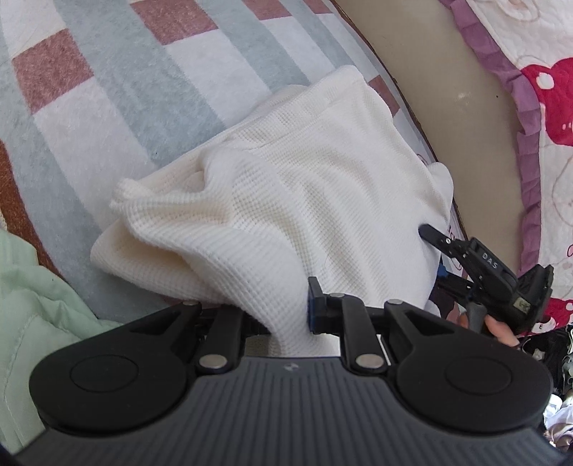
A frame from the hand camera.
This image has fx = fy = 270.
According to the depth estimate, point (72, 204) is 12.0 cm from the camera.
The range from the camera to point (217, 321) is 8.5 cm.
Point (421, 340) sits 6.7 cm from the camera.
